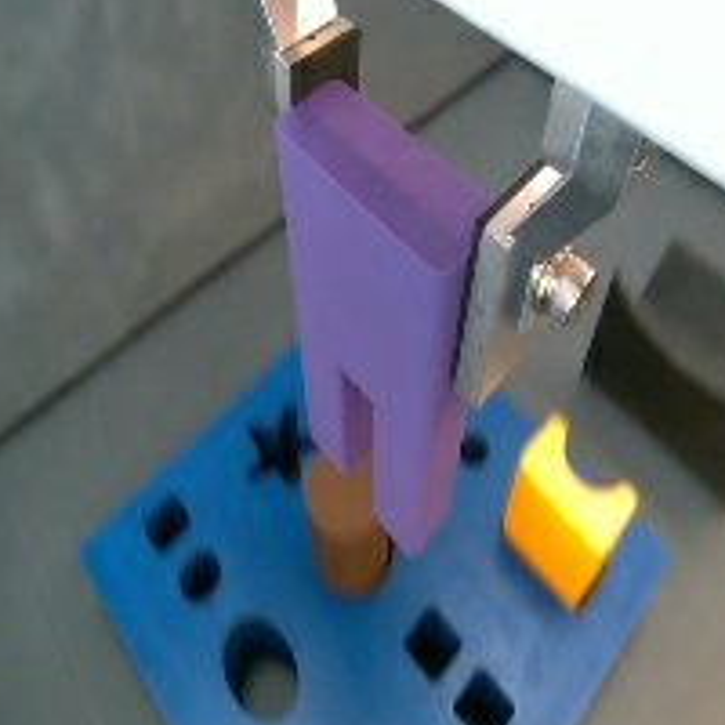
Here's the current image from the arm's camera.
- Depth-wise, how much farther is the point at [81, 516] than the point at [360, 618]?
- Around 88 mm, I think.
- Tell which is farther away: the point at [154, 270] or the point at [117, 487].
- The point at [154, 270] is more distant.
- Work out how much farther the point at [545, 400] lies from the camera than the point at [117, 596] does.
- It's 115 mm farther away.
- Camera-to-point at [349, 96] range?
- The point at [349, 96] sits about 142 mm away.
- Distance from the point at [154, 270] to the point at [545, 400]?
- They're about 309 mm apart.
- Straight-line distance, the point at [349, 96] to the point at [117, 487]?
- My estimate is 312 mm.
